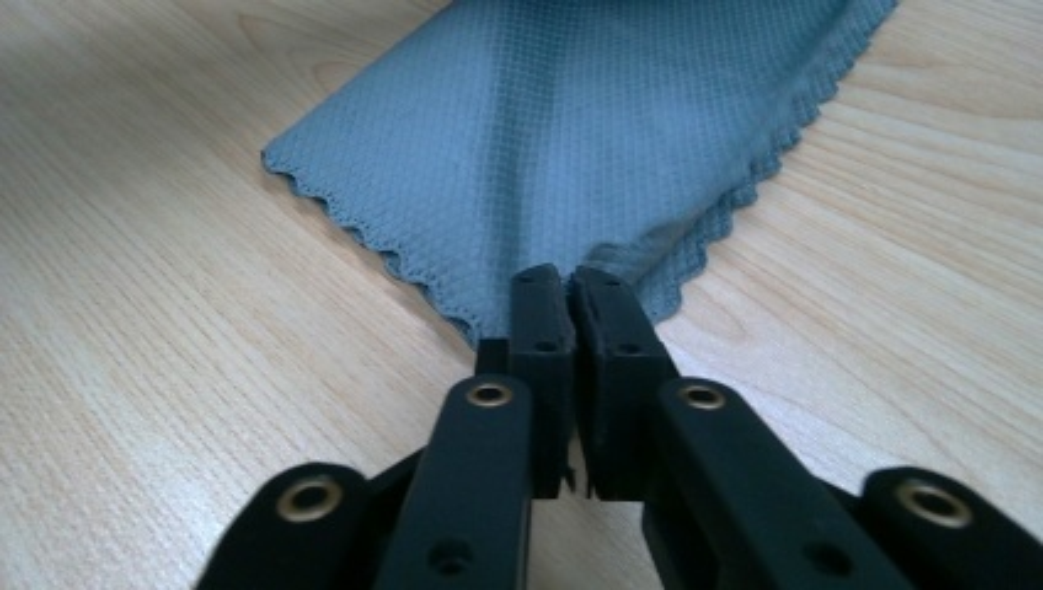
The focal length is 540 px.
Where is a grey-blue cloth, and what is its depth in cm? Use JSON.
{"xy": [559, 133], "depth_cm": 14.5}
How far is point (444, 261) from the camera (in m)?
0.112
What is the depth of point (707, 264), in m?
0.130
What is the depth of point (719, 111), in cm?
15.5
